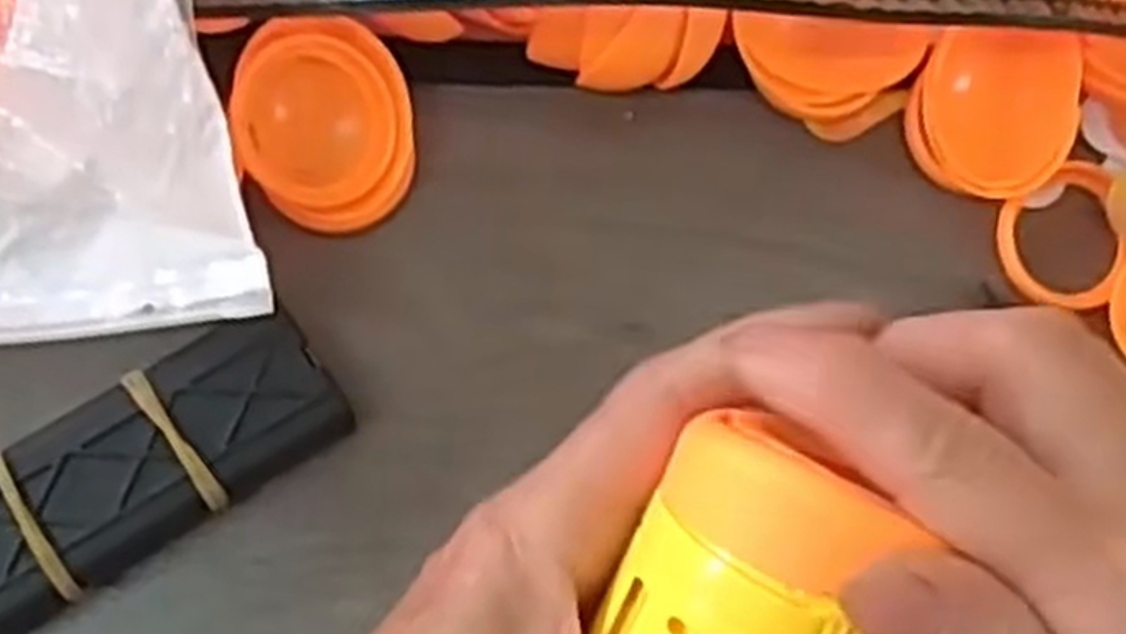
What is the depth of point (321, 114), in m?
0.28
